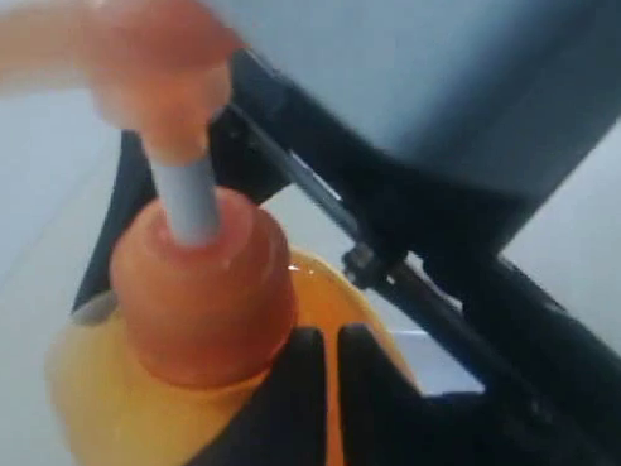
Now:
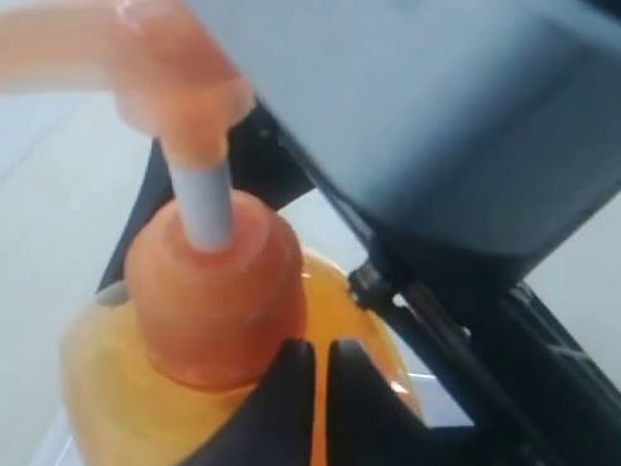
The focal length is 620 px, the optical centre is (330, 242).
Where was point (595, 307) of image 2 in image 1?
[601, 304]
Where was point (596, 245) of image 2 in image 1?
[605, 250]
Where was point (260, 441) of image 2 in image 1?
on the gripper
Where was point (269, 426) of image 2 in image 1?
on the gripper
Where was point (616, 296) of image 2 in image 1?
out of view
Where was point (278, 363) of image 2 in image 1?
on the gripper
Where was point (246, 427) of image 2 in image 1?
on the gripper
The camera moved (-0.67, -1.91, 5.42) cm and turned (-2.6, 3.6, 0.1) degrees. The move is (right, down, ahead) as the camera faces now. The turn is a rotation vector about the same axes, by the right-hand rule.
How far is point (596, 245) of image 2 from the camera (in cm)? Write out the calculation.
Match in image 1: (605, 250)
Lens distortion: small
Without the rotation = (605, 250) rotated by (2.6, -3.6, -0.1) degrees = (560, 222)
Shift in x = 560 - 596 = -36 px
Pixels from centre = 560 - 330 = 230 px
Depth = (focal length * move right - pixels from centre * move ahead) / shift = (620 * (-0.67) - 230 * 5.42) / (-36) = (-415.4 - 1246.6) / (-36) = -1662 / (-36) = 46.2 cm
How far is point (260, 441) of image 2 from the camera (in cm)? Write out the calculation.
Match in image 1: it moves with the camera, so can't triangulate
Depth ≈ 7.8 cm
